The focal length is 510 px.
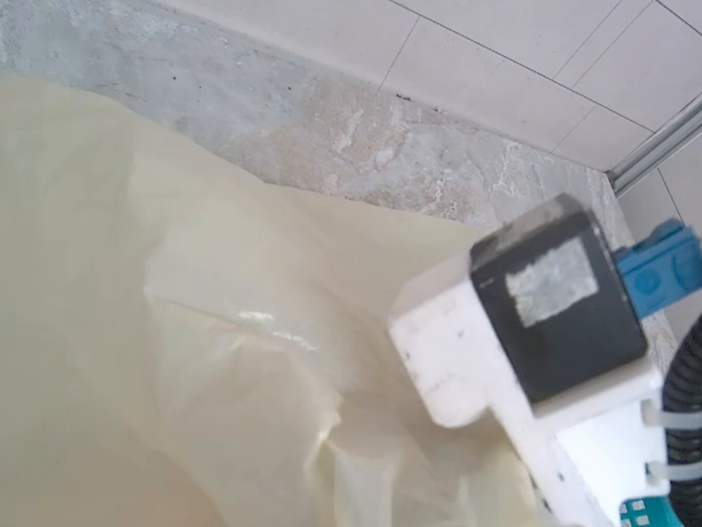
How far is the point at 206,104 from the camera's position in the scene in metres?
0.45

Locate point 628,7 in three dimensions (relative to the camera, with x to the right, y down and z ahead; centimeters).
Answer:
(31.8, -26.4, 61.6)

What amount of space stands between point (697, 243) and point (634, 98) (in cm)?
72.7

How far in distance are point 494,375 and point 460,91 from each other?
0.61 metres

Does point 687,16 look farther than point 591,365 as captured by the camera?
Yes

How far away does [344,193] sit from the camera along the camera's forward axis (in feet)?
1.58

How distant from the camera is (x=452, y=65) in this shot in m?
0.64

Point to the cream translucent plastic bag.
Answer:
(55, 435)

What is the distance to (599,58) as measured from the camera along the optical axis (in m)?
0.66

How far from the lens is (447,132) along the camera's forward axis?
0.62 m

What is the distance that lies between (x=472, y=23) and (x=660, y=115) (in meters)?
0.36

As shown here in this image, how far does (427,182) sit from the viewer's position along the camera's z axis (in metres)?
0.55

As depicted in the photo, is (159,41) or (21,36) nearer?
(21,36)

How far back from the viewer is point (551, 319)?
0.310ft

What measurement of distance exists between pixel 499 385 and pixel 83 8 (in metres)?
0.46

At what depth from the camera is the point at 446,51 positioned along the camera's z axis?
621 millimetres

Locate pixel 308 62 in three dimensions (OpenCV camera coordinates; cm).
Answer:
(-4.0, -17.8, 55.0)

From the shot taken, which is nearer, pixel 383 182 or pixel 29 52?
pixel 29 52
